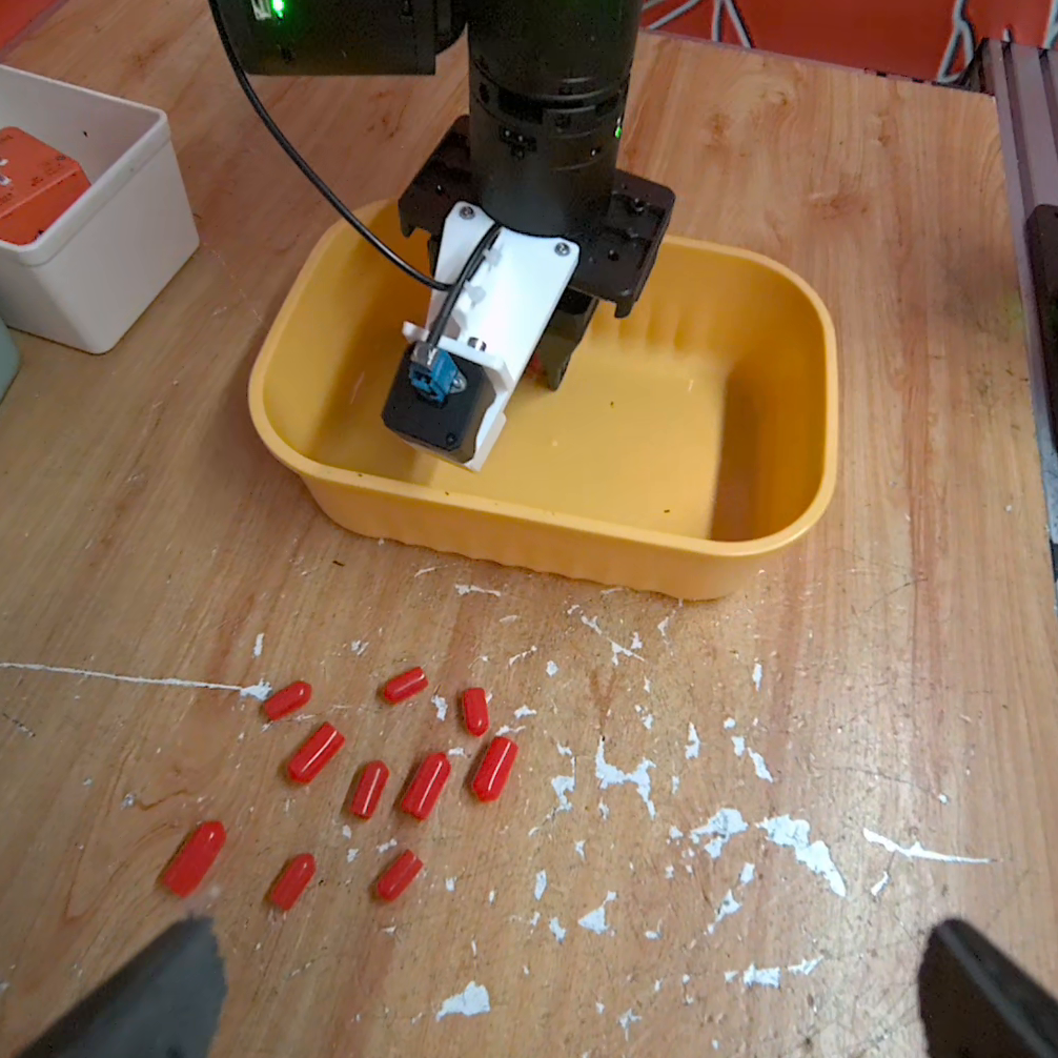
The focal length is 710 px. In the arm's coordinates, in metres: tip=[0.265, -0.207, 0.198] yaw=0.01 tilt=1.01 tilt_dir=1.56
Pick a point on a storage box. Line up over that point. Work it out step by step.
Storage box: at (657, 473)
Where the gripper would land: (545, 983)
Offset right in the picture ~ 0.056 m
Offset up in the picture ~ 0.209 m
Picture right, in the arm's axes = (cos(yaw), sin(yaw)) = (cos(0.01), sin(0.01)) = (1.000, 0.010)
Picture up, in the arm's axes = (-sin(yaw), cos(yaw)) = (-0.010, 1.000)
Move = offset right * picture right + offset up * picture up = 0.056 * (1.000, 0.010) + 0.209 * (-0.010, 1.000) = (0.054, 0.210) m
Target = tip + move = (0.265, -0.207) + (0.054, 0.210) = (0.319, 0.003) m
Distance to move = sqrt(0.054**2 + 0.210**2) = 0.217 m
Lined up before moving (within 0.02 m)? 0.217 >= 0.02, so no
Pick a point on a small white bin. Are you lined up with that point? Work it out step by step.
Small white bin: at (76, 285)
Where the gripper would land: (545, 983)
Offset right in the picture ~ -0.227 m
Offset up in the picture ~ 0.272 m
Picture right, in the arm's axes = (cos(yaw), sin(yaw)) = (cos(0.01), sin(0.01)) = (1.000, 0.010)
Picture up, in the arm's axes = (-sin(yaw), cos(yaw)) = (-0.010, 1.000)
Move = offset right * picture right + offset up * picture up = -0.227 * (1.000, 0.010) + 0.272 * (-0.010, 1.000) = (-0.230, 0.270) m
Target = tip + move = (0.265, -0.207) + (-0.230, 0.270) = (0.035, 0.063) m
Distance to move = sqrt((-0.230)**2 + 0.270**2) = 0.355 m
Lined up (within 0.02 m)? 0.355 >= 0.02, so no
